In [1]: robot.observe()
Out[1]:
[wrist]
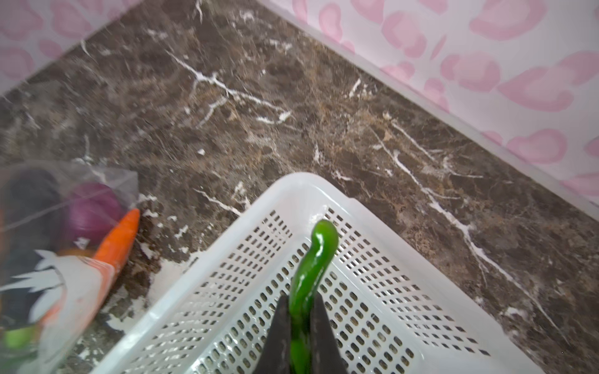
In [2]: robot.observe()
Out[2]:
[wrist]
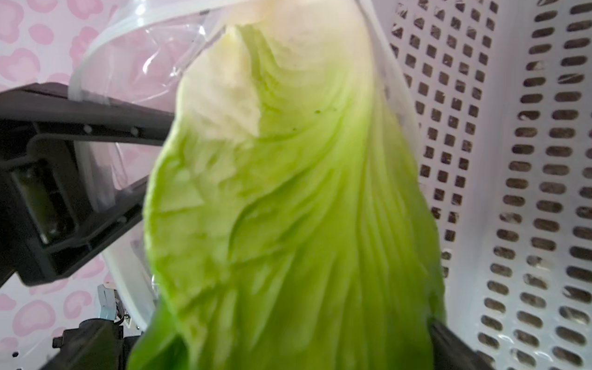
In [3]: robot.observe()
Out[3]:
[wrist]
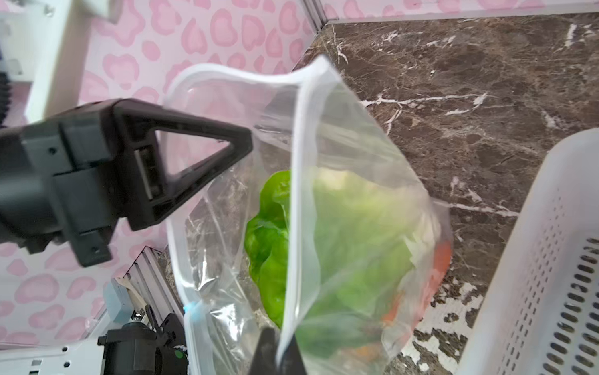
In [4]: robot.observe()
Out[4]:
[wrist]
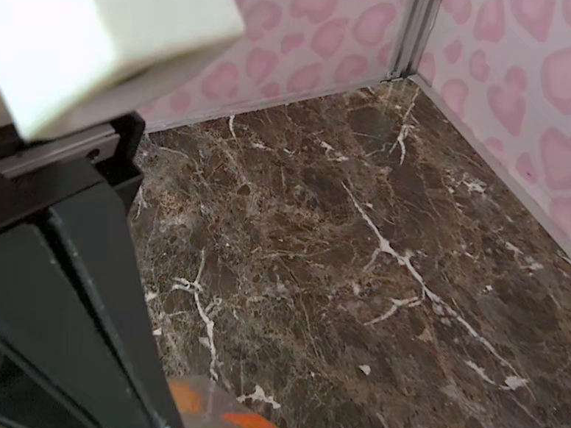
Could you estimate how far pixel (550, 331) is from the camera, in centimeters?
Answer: 54.2
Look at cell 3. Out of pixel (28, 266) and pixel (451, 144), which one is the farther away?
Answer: pixel (28, 266)
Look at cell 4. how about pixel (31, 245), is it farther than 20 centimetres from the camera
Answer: no
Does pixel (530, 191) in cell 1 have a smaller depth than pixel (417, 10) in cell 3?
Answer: yes
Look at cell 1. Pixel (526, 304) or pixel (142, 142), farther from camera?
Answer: pixel (142, 142)
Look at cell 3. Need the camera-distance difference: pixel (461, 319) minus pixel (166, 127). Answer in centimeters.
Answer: 16.7
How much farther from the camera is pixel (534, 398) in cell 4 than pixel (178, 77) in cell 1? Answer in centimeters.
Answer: 11.6
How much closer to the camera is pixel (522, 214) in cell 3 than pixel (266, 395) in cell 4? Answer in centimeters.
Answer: 22.2
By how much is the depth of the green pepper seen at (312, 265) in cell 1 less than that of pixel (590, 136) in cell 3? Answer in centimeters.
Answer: 16.6
